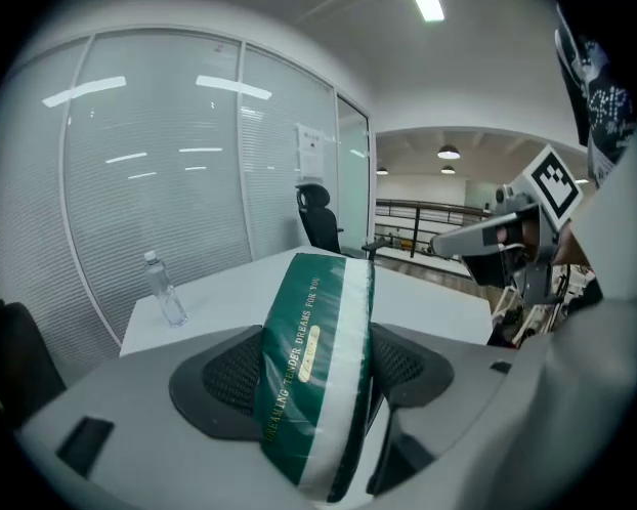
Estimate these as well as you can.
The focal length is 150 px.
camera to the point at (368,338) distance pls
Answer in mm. The camera is 79 mm from the point at (368,338).
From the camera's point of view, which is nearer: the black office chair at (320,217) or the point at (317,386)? The point at (317,386), it seems.
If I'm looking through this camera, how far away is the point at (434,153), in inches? Its depth is about 111 in.
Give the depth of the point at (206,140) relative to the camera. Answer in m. That's 0.66 m.
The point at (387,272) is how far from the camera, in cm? It's about 64 cm away.
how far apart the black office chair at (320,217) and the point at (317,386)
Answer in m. That's roughly 0.96 m.
